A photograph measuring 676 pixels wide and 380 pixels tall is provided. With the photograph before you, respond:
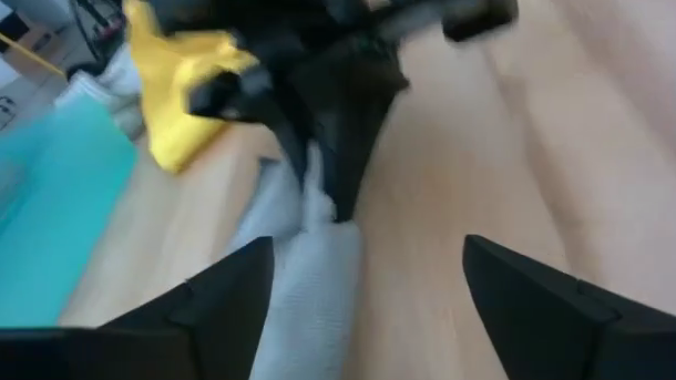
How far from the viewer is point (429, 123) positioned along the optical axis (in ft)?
0.69

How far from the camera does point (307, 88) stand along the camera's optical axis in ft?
0.54

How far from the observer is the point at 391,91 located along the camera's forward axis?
0.591 feet

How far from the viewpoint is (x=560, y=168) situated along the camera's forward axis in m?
0.16

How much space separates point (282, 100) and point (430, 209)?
0.09 m

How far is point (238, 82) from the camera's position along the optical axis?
0.19 metres

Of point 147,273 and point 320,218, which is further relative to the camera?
point 147,273

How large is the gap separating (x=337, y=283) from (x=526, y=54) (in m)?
0.17

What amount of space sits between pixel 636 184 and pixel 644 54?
79 millimetres

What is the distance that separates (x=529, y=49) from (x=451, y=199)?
0.365ft

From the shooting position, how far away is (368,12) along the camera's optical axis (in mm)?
151

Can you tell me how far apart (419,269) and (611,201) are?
81mm

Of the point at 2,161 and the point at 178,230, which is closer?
the point at 178,230

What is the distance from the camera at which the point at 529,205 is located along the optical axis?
0.510 feet

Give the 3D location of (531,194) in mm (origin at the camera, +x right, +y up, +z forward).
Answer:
(85, -2, 158)

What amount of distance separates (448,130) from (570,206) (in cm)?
7.5

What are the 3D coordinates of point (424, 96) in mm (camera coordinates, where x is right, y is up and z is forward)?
(54, 58, 224)

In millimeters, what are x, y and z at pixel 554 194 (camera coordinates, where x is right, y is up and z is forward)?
(93, -2, 153)

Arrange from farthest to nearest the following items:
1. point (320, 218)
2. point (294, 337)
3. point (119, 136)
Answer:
point (119, 136), point (320, 218), point (294, 337)

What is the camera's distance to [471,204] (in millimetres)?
168

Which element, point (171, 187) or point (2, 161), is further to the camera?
point (2, 161)

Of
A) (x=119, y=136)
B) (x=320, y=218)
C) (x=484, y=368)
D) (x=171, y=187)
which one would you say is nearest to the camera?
(x=484, y=368)

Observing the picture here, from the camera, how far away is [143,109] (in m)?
0.37
